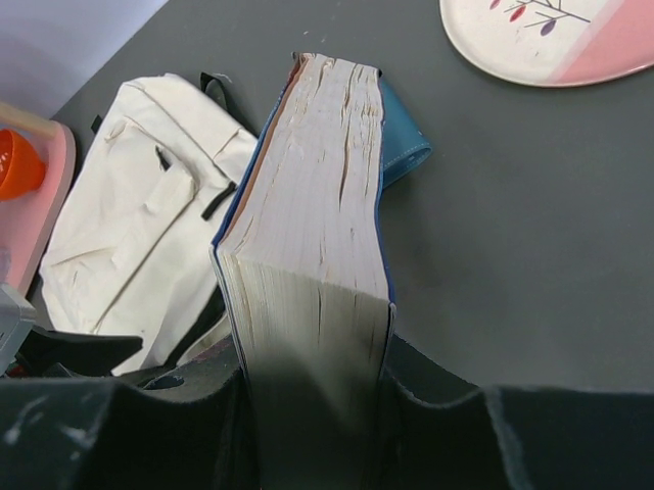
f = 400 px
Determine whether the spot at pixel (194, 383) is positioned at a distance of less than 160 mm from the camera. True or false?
true
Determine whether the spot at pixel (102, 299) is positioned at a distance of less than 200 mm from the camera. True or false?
false
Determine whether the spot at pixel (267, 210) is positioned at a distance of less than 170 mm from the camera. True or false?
true
